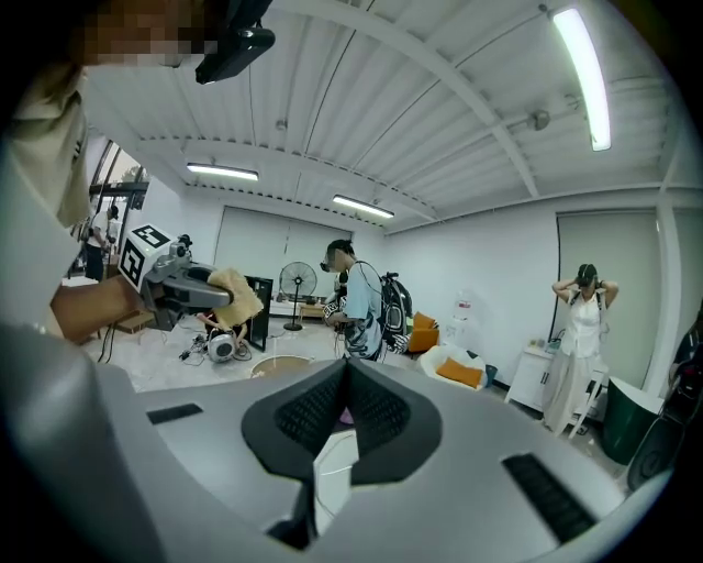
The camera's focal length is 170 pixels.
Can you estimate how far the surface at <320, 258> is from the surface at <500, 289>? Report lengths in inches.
161.8 in.
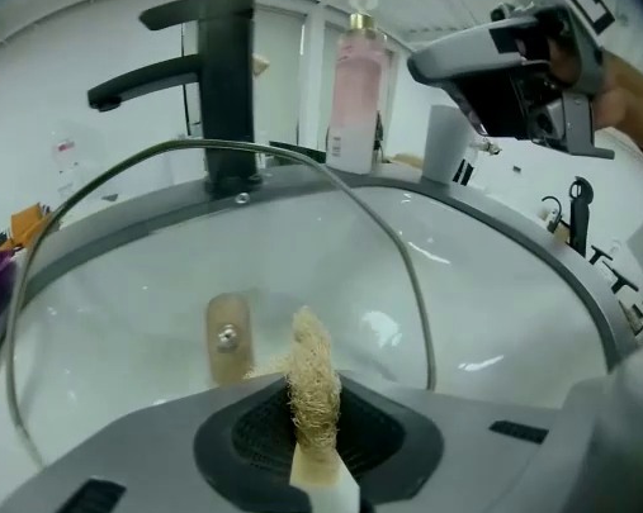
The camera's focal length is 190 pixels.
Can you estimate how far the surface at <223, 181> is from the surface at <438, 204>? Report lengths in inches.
10.3 in.
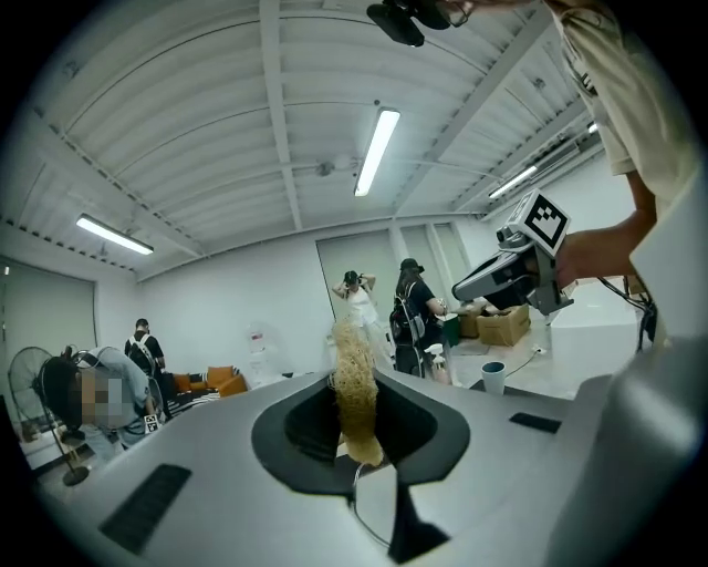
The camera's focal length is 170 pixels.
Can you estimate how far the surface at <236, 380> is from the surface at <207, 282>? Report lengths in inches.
71.1 in.
